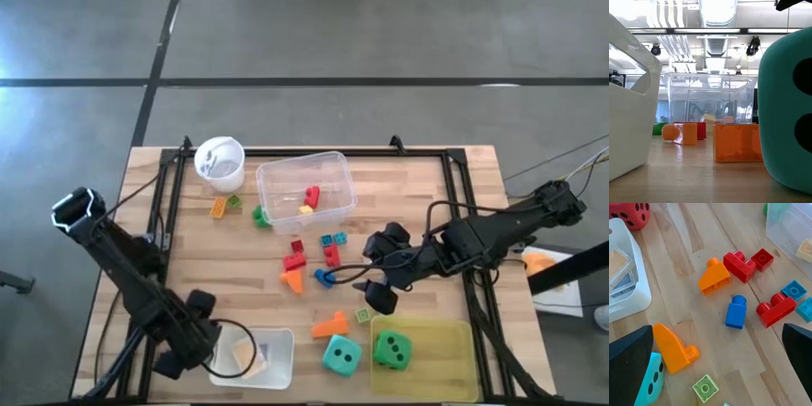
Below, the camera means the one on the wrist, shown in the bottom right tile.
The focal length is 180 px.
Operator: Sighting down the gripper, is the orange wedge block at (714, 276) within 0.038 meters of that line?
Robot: yes
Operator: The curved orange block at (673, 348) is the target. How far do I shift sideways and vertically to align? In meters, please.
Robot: left: 0.066 meters / down: 0.132 meters
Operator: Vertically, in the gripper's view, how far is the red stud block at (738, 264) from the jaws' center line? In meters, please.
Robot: up: 0.003 meters
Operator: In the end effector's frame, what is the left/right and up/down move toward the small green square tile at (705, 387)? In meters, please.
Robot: left: 0.009 meters / down: 0.184 meters
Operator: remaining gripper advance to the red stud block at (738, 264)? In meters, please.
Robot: 0.265 meters
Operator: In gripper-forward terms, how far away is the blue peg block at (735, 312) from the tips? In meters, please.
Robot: 0.206 meters
